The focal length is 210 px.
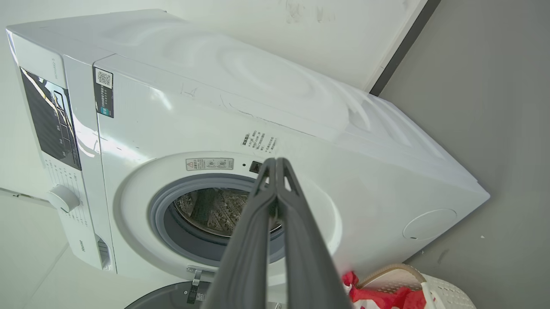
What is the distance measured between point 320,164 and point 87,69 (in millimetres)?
341

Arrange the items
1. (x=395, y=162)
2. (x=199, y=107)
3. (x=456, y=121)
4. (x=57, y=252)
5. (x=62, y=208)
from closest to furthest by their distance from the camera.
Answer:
1. (x=199, y=107)
2. (x=395, y=162)
3. (x=62, y=208)
4. (x=456, y=121)
5. (x=57, y=252)

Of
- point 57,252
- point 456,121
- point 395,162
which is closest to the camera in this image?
point 395,162

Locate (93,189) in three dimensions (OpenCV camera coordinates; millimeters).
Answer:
(-333, 70, 383)

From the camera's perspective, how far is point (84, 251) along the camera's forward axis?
52.5cm

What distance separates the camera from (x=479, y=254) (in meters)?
0.415

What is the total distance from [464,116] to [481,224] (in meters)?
0.270

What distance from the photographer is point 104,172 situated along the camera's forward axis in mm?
355

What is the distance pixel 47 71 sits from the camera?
10.33 inches

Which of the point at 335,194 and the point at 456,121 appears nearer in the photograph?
the point at 335,194

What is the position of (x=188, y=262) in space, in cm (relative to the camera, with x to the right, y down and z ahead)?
(-23.1, 30.0, 57.0)

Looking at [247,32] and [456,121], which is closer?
[456,121]

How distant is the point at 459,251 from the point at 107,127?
717 mm

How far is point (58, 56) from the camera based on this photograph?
0.248 metres

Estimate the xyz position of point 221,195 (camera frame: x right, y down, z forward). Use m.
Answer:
(-0.210, 0.174, 0.846)

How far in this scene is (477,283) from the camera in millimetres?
401

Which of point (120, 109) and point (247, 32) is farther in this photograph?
point (247, 32)

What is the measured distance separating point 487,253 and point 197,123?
0.598 metres

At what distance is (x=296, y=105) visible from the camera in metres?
0.395

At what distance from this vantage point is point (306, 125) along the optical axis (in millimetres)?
336

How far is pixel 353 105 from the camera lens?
0.567 metres

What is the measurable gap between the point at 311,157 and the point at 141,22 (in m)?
0.450

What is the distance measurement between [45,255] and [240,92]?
1.433m
